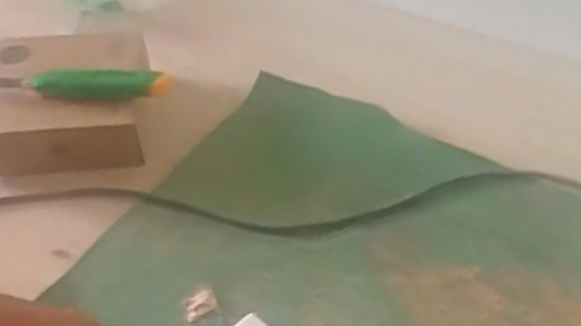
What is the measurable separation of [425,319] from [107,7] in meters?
0.574

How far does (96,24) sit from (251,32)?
0.670ft

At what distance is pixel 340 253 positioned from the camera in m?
0.722

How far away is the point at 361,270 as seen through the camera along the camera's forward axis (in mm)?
703

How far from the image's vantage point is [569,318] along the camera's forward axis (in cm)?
66.6

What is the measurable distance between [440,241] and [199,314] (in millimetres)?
229

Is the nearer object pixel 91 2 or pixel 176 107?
pixel 176 107

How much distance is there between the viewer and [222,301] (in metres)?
0.683

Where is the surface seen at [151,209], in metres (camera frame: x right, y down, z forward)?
(-0.137, 0.046, 0.762)

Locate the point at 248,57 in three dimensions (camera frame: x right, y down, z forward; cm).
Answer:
(-5.7, -14.2, 104.1)

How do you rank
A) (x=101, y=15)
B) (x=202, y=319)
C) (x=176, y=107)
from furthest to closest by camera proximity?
(x=101, y=15) > (x=176, y=107) > (x=202, y=319)

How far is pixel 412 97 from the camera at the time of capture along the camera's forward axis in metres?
0.947

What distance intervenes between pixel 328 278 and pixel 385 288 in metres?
0.051

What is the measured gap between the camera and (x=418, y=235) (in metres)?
0.726

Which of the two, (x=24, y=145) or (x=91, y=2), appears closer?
(x=24, y=145)

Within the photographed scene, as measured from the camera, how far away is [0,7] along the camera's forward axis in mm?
1051

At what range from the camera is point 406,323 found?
0.660m

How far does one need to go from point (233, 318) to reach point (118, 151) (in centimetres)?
24.2

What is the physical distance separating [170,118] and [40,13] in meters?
0.371

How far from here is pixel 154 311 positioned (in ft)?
2.202

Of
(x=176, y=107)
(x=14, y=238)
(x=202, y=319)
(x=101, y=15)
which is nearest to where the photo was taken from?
(x=202, y=319)

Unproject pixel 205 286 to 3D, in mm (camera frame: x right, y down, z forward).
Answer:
(-76, 111, 693)
